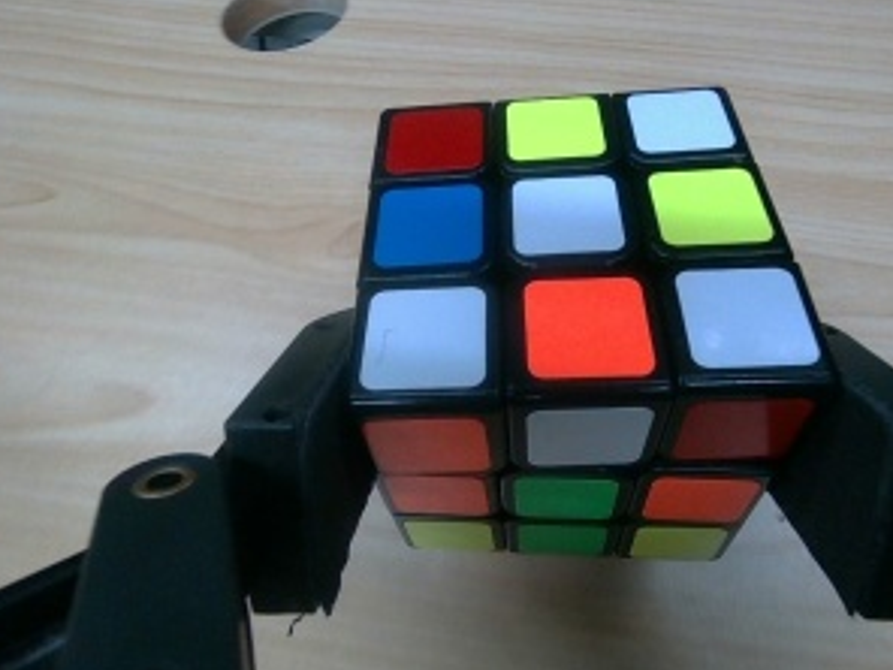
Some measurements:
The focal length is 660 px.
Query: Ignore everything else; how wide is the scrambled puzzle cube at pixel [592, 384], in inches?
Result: about 2.1 in
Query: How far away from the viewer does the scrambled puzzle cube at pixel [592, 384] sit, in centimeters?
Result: about 7.1 cm
